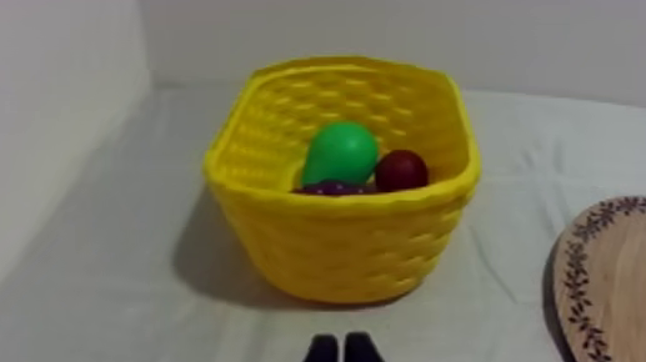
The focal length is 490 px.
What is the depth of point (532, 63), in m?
0.607
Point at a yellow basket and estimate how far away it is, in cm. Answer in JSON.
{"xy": [342, 246], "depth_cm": 29.6}
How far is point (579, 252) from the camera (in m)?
0.363
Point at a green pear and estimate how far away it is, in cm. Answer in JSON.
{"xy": [342, 152], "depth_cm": 41.9}
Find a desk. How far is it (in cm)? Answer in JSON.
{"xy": [96, 353], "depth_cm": 31.7}
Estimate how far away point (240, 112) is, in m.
0.383
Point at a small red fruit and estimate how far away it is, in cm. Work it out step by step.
Location: (401, 171)
Endpoints: (376, 173), (426, 166)
Span in pixels = √((426 - 376)² + (173 - 166)²) = 50 px
Real span ≈ 4.3 cm
Distance from the camera = focal length × real span / span in pixels = 490 × 4.3 / 50 = 42.1 cm
